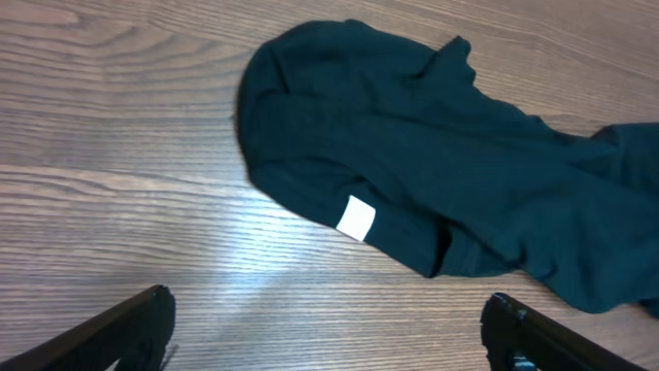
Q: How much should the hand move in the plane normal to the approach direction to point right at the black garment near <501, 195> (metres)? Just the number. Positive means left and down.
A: -0.180, 0.090
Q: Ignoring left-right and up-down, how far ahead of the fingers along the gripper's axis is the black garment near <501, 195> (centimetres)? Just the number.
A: 23.9
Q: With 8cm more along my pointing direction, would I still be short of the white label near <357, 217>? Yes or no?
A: Yes.
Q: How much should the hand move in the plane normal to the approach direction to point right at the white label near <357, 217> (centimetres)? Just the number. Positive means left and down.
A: -2.4, 8.4
